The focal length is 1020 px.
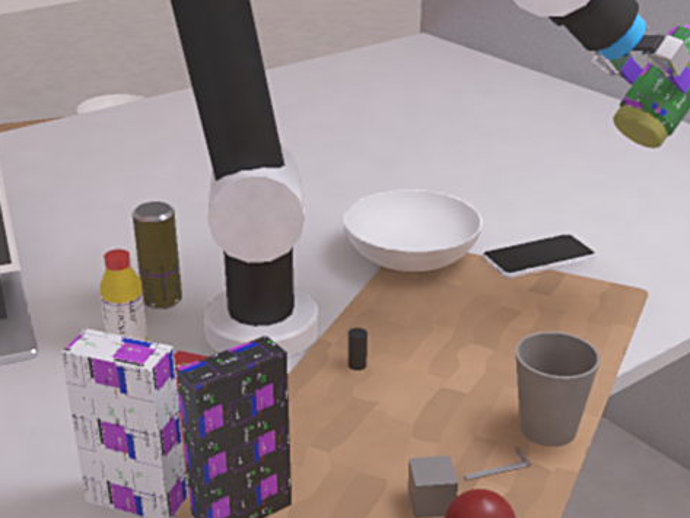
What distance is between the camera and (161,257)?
127.5 centimetres

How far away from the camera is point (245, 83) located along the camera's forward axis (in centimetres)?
107.5

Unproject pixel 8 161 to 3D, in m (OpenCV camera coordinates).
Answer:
(-0.581, -0.168, 1.742)

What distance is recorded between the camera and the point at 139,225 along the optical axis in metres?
1.257

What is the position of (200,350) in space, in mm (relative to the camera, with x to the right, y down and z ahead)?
(-176, 112, 1231)

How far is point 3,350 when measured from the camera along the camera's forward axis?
3.964 feet

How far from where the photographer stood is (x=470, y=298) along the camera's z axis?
133.8 centimetres

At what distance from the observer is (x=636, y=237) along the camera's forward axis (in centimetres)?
149.5

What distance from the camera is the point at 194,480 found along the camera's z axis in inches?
36.39

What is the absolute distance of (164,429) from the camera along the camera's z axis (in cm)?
92.4

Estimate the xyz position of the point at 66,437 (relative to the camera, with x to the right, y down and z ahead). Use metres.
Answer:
(-0.301, 0.192, 1.084)

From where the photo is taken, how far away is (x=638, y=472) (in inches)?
83.98
